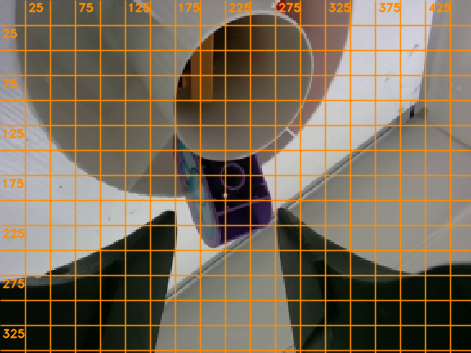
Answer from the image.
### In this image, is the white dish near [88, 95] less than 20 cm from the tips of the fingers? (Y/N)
Y

